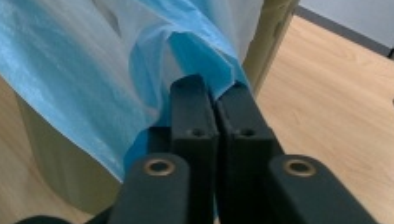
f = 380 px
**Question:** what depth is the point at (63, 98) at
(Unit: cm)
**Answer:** 11.6cm

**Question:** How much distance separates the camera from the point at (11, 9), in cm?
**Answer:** 10.5cm

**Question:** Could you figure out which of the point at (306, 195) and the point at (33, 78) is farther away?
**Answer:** the point at (33, 78)

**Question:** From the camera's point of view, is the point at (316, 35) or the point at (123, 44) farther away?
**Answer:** the point at (316, 35)

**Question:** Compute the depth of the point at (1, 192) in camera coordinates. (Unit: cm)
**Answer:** 26.9cm

